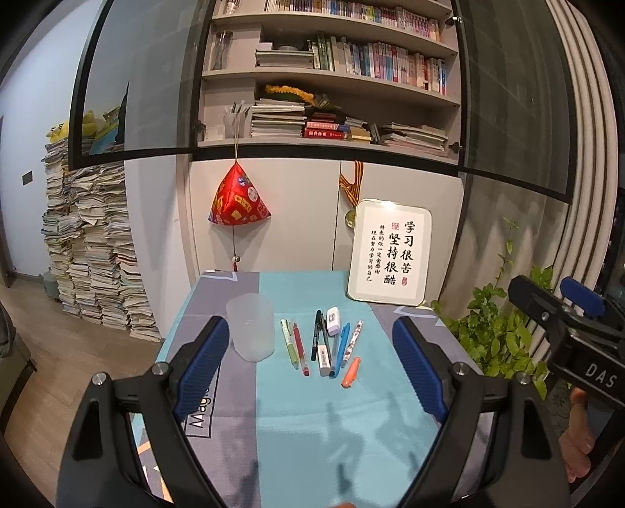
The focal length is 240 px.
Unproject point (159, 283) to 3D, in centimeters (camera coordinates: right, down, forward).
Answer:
(-60.9, 11.0, 80.0)

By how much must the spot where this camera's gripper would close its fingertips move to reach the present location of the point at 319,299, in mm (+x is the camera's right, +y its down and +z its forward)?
(13, 69, 429)

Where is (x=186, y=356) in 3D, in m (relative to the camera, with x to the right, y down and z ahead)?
(-0.049, 0.039, 0.077)

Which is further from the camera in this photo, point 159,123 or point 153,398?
point 159,123

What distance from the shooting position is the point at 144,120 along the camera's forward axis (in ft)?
1.81

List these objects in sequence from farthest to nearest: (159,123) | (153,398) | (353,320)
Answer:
(159,123) → (353,320) → (153,398)

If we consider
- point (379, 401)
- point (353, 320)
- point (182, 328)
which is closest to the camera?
point (379, 401)

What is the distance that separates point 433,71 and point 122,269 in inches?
67.13

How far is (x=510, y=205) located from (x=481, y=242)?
0.755 feet

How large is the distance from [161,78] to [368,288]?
0.91m

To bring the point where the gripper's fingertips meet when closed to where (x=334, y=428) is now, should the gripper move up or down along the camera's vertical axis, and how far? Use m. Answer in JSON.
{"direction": "down", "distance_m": 0.199}

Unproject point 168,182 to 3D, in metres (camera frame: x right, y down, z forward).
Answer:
(-0.479, -0.238, 0.657)

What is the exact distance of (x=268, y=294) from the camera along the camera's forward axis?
563 millimetres

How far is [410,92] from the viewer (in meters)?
0.73

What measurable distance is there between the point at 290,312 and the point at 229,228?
450mm

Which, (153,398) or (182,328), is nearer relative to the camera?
(153,398)

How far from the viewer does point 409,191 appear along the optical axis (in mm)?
822

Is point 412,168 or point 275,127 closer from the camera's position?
point 275,127

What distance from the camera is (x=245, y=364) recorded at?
361 mm

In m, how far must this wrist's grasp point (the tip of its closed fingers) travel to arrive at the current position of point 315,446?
0.23

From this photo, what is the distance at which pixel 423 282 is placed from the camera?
0.54 m

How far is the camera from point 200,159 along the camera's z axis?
0.72 meters

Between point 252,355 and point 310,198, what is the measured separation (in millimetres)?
571

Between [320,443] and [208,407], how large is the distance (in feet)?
0.54

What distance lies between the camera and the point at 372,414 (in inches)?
11.09

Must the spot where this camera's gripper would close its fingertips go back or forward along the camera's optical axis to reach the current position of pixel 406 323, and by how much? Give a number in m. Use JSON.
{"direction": "back", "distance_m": 0.026}

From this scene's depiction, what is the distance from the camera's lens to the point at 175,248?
0.75m
